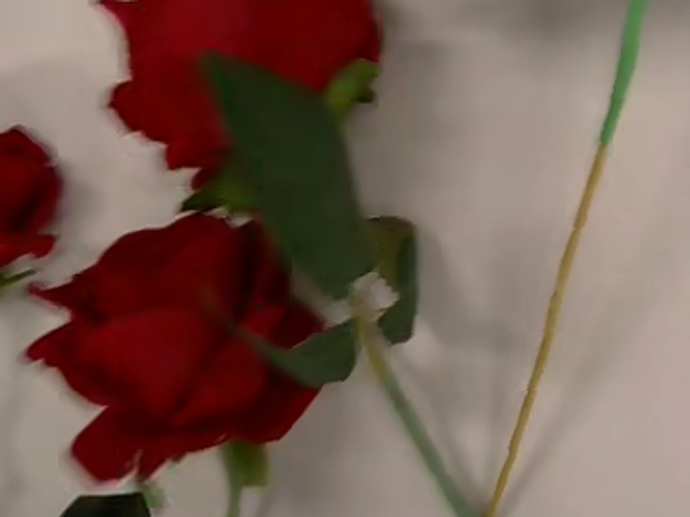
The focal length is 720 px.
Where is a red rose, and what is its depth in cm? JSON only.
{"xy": [156, 333], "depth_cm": 21.2}
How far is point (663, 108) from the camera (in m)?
0.21
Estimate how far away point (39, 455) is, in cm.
31.3
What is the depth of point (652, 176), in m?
0.21
